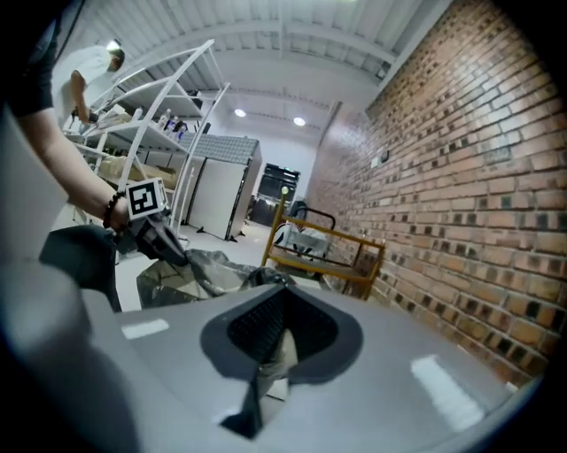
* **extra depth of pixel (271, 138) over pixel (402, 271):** 15 ft.
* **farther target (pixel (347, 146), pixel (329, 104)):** Pixel (329, 104).
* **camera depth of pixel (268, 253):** 2 ft.
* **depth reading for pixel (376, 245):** 2 ft.
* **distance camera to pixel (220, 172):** 7 ft.
